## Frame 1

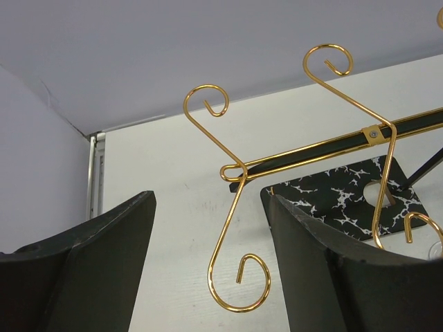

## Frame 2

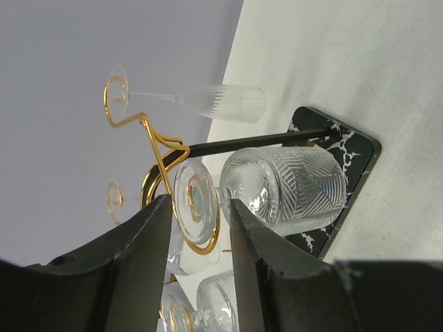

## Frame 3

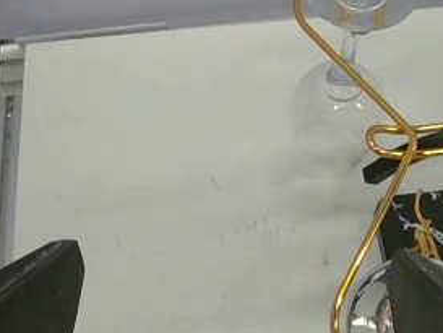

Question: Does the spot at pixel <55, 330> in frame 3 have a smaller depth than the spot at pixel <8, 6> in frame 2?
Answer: Yes.

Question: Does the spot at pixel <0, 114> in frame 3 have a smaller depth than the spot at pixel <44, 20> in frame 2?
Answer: No.

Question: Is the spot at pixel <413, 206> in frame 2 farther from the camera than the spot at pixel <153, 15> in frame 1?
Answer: No.

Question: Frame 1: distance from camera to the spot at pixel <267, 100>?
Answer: About 633 mm.

